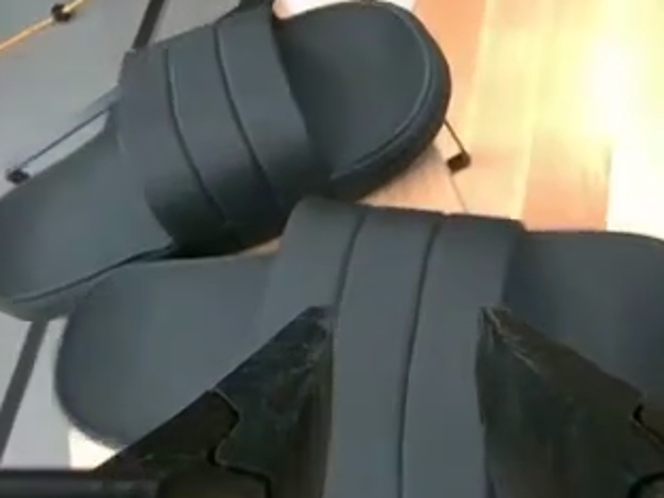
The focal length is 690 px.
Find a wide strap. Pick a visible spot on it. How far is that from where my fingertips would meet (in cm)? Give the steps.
Where the fingertips would meet: at (411, 340), depth ≈ 11.0 cm
Wide strap: at (209, 124), depth ≈ 24.1 cm
Forward = object depth - fingertip depth = 24.1 - 11.0 = 13.1 cm
Right of the fingertips ≈ -5.8 cm
Down from the fingertips ≈ -5.2 cm
Straight-line distance = √(forward² + right² + down²) = √(13.1² + (-5.8)² + (-5.2)²) = 15.2 cm
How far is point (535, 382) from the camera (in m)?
0.079
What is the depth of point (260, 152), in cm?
23.8
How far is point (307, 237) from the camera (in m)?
0.210
